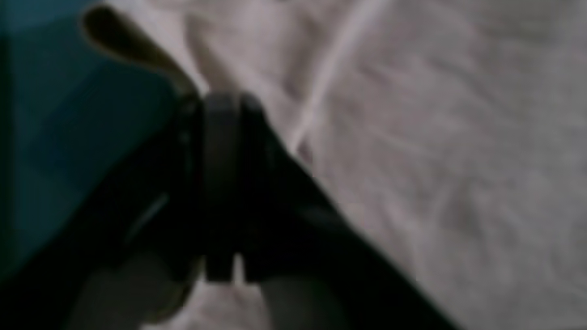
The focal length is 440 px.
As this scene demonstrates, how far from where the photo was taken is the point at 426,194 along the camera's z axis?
184 mm

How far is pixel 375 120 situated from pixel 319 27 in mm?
41

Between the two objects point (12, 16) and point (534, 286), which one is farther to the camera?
point (534, 286)

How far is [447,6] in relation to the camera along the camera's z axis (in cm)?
17.7

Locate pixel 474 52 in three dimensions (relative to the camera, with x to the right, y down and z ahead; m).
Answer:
(0.067, -0.043, 0.182)

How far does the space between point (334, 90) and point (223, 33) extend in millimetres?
46

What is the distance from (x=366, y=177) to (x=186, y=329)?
0.295ft

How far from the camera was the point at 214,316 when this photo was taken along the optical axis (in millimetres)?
165

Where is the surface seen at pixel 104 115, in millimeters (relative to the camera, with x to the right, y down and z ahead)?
(-67, -18, 147)

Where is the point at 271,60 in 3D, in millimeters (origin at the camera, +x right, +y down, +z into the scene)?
(-9, -38, 160)

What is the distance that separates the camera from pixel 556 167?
199mm

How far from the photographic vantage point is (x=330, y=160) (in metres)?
0.171

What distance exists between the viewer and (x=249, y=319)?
169mm

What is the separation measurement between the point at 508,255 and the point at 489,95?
66mm

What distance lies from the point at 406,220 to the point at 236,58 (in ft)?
0.302

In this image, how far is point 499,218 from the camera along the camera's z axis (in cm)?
19.4

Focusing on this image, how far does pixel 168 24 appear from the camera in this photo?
0.469 ft

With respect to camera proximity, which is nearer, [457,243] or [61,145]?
[61,145]

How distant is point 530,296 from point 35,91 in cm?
21.2

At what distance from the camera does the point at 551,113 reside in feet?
0.639

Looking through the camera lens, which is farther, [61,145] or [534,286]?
[534,286]
